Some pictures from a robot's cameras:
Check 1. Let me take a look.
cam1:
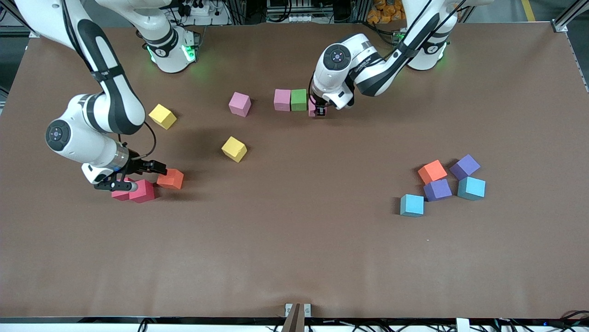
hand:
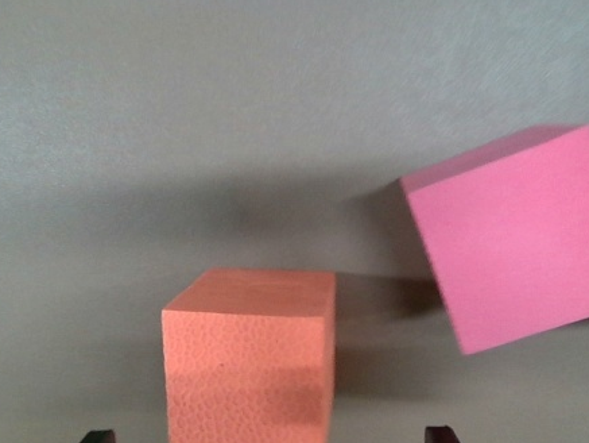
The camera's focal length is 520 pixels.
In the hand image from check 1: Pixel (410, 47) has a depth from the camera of 21.4 centimeters.
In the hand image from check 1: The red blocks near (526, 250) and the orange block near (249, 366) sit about 9.9 centimeters from each other.
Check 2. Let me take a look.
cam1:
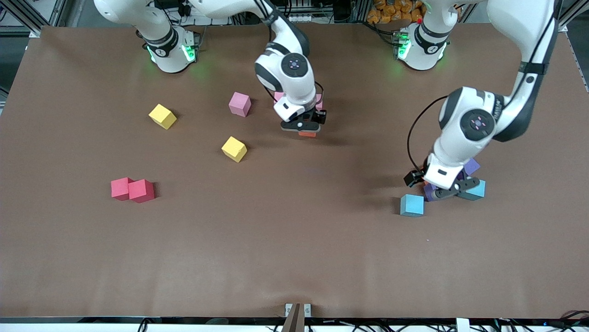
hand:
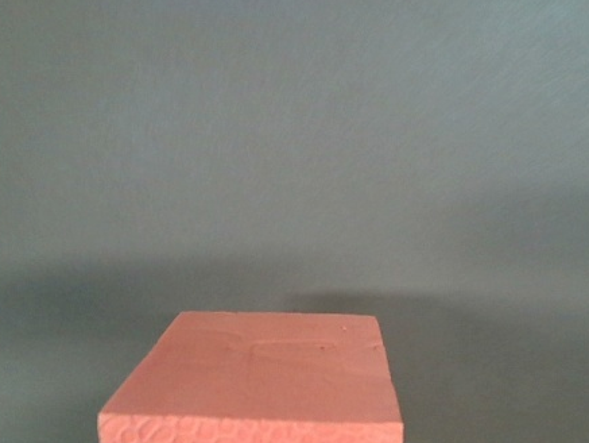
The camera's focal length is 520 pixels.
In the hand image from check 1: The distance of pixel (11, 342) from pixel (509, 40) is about 27.7 centimeters.
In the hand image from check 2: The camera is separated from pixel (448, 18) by 19.0 centimeters.
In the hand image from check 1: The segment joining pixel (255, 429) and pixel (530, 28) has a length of 18.5 centimeters.
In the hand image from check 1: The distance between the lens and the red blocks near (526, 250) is 15.9 centimeters.
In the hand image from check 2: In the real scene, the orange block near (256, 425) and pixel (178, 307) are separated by 12.7 centimeters, point to point.
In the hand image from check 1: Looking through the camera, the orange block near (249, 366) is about 17.9 centimeters away.
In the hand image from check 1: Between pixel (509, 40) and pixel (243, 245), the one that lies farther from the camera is pixel (243, 245).
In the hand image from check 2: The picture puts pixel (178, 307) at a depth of 21.7 centimeters.
